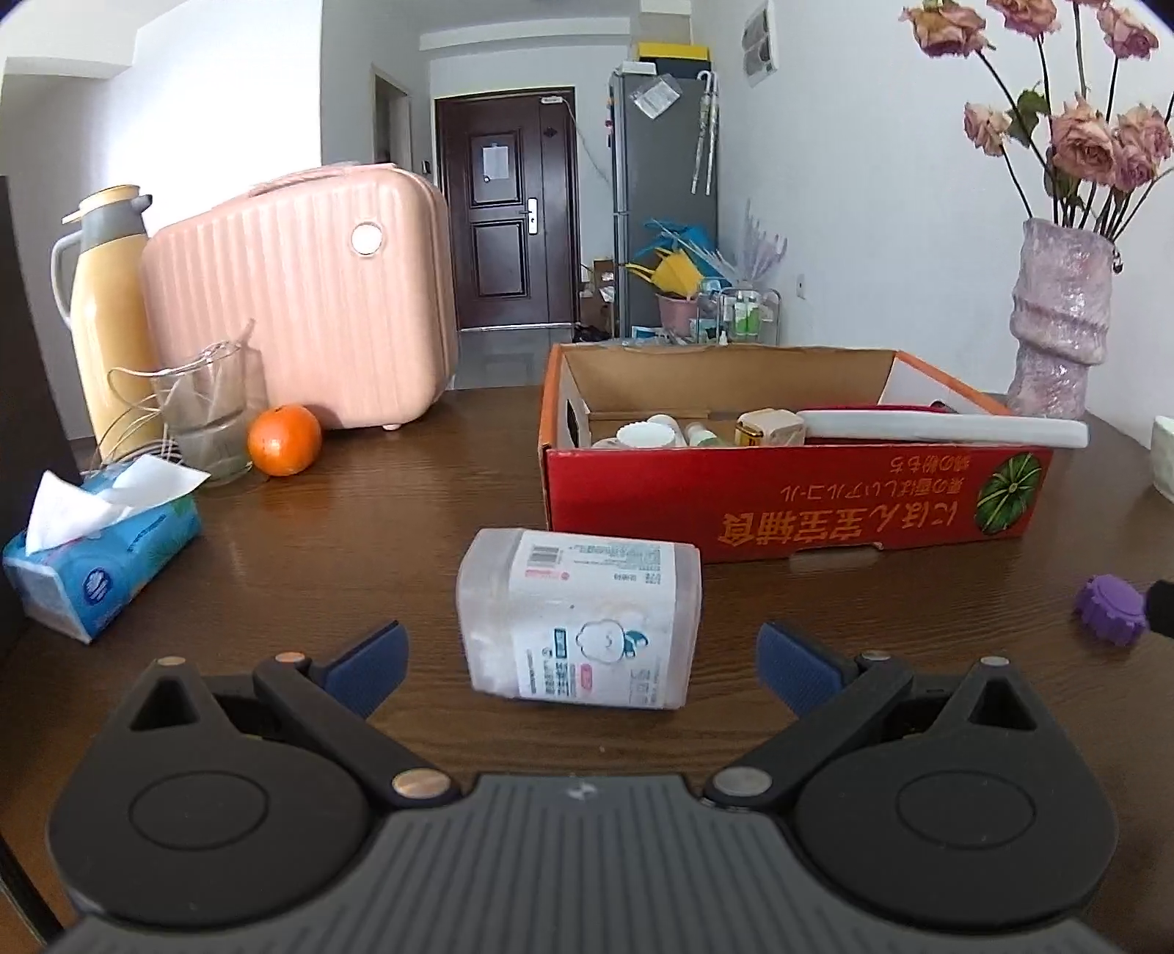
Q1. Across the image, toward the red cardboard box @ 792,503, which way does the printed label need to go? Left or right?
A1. right

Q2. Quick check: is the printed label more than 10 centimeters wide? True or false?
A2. false

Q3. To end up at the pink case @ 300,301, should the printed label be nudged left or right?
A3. left

